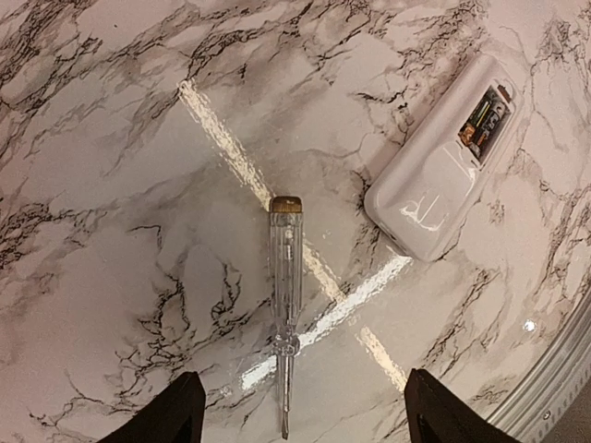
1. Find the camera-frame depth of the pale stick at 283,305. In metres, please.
approximately 0.147 metres
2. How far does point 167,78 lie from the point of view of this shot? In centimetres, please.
approximately 12.8 centimetres
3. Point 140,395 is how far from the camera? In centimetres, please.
approximately 13.4 centimetres
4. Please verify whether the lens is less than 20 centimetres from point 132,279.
yes
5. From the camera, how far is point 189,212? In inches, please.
approximately 5.3 inches
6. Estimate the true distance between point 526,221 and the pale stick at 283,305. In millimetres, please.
approximately 172 millimetres
